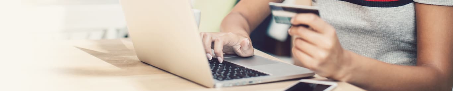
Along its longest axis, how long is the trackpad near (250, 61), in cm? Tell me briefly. 12 centimeters end to end.
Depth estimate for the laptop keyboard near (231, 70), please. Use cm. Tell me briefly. Around 122 centimeters.
